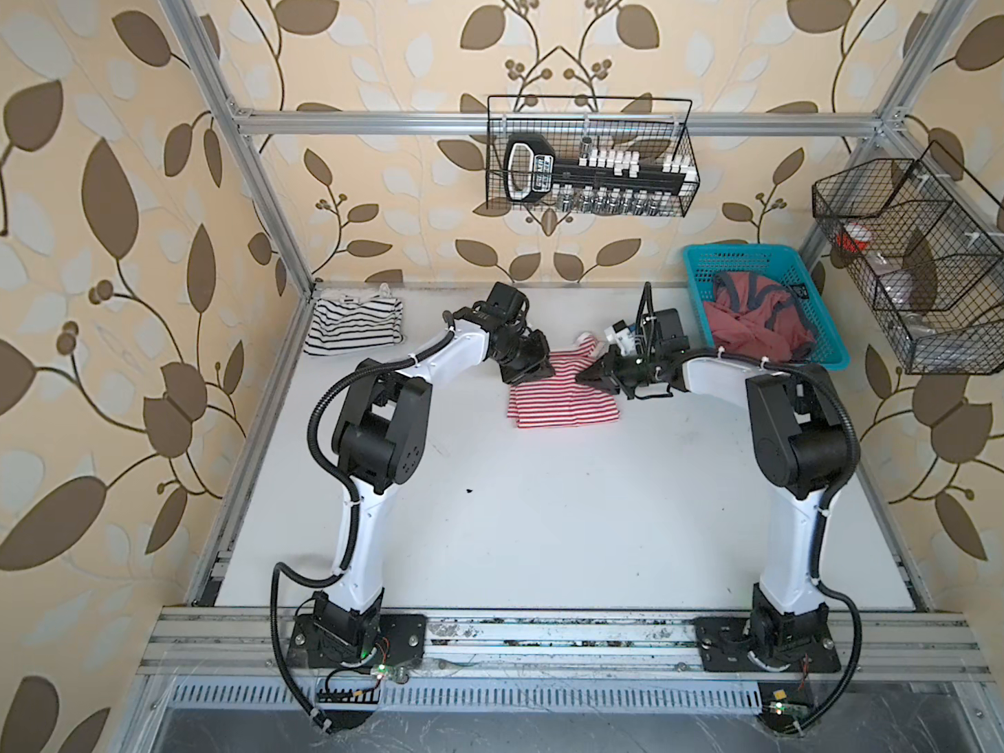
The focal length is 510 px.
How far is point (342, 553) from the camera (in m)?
0.625
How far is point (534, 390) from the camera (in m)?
0.995
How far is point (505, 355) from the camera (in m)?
0.856
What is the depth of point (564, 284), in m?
1.262
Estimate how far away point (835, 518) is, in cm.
59.1
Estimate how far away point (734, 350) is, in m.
1.055
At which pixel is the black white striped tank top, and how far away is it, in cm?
(344, 322), 112.2 cm
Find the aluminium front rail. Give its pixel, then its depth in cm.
(179, 642), 76.7 cm
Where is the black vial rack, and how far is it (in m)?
(604, 181), 0.849 m
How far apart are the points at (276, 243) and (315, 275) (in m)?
0.135
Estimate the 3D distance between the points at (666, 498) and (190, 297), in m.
0.887
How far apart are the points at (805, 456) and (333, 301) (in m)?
0.971
